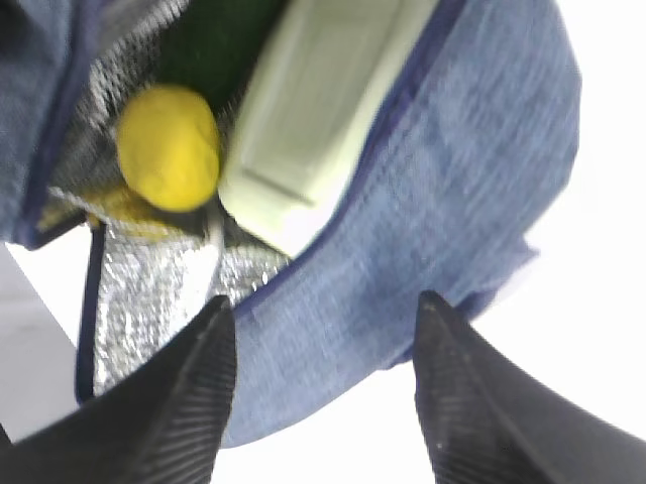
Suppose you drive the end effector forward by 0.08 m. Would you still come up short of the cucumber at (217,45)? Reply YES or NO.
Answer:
YES
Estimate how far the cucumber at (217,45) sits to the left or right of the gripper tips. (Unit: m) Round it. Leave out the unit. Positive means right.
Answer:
-0.05
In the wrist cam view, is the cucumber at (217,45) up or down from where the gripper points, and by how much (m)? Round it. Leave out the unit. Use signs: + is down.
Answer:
-0.05
